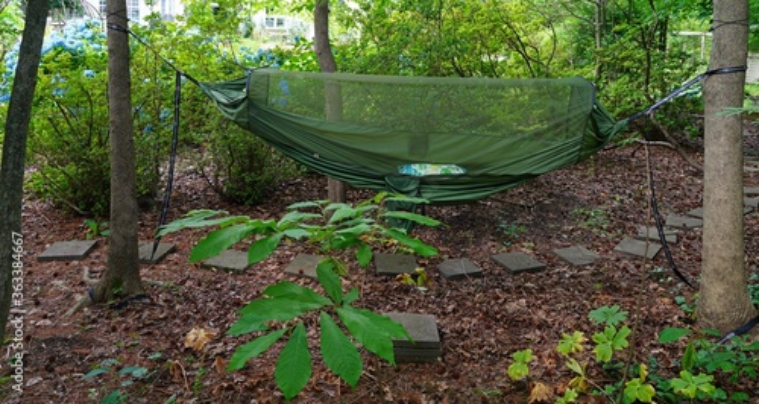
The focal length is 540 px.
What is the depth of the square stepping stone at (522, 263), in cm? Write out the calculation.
Edges: (492, 256), (545, 266)
Physical size ~ 29.1 cm
Apparent size = sqrt((545 - 492)**2 + (266 - 256)**2) = 54 px
Distance = focal length * physical size / apparent size = 540 * 29.1 / 54 = 291.0 cm
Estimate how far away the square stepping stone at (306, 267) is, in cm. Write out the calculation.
Edges: (284, 270), (316, 275)
Physical size ~ 16.7 cm
Apparent size = sqrt((316 - 284)**2 + (275 - 270)**2) = 32 px
Distance = focal length * physical size / apparent size = 540 * 16.7 / 32 = 281.8 cm
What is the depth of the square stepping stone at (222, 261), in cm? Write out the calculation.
Edges: (202, 261), (247, 268)
Physical size ~ 23.0 cm
Apparent size = sqrt((247 - 202)**2 + (268 - 261)**2) = 46 px
Distance = focal length * physical size / apparent size = 540 * 23.0 / 46 = 270.0 cm
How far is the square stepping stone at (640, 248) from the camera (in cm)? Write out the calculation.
Edges: (617, 244), (658, 252)
Physical size ~ 23.8 cm
Apparent size = sqrt((658 - 617)**2 + (252 - 244)**2) = 42 px
Distance = focal length * physical size / apparent size = 540 * 23.8 / 42 = 306.0 cm
